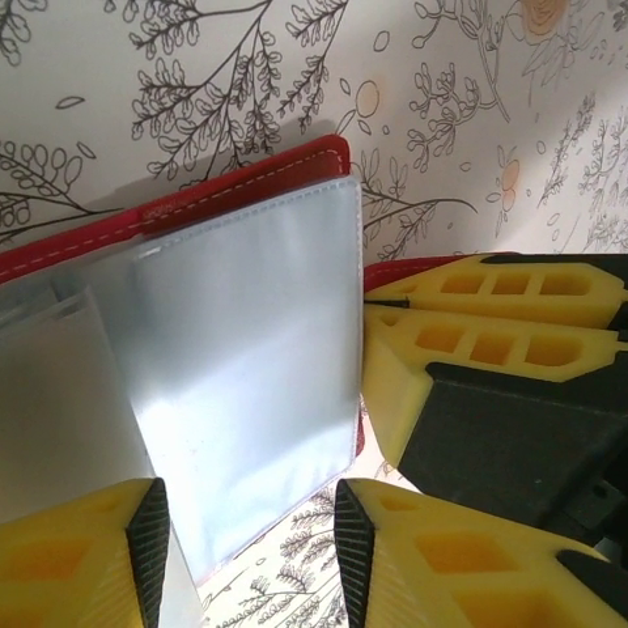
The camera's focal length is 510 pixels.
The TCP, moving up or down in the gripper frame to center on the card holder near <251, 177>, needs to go 5.0 centimetres up.
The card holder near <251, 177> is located 6.6 centimetres from the end effector's fingertips.
